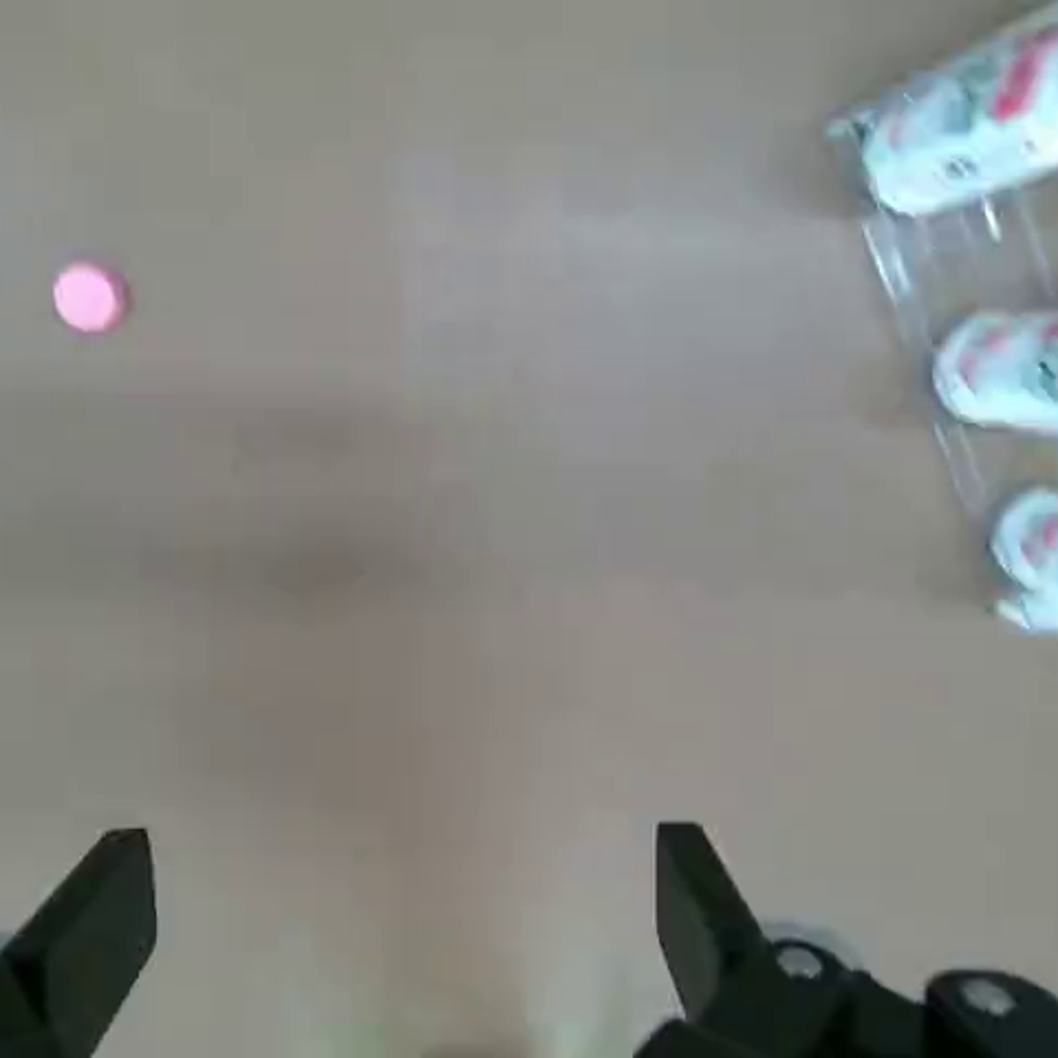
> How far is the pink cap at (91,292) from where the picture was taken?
roughly 54.3 centimetres
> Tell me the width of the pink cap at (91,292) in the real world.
roughly 4.7 centimetres
